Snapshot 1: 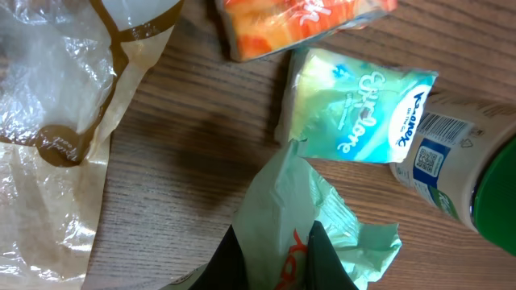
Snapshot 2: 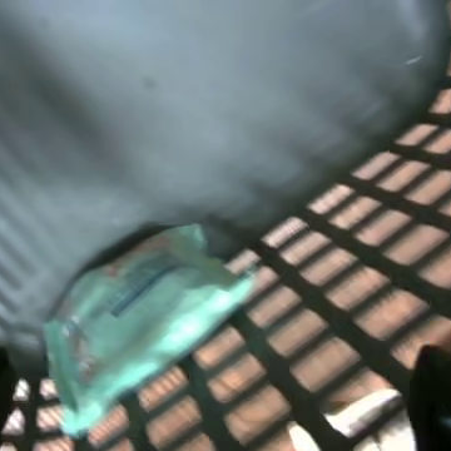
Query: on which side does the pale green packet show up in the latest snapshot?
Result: left
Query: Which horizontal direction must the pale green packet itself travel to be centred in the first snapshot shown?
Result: left
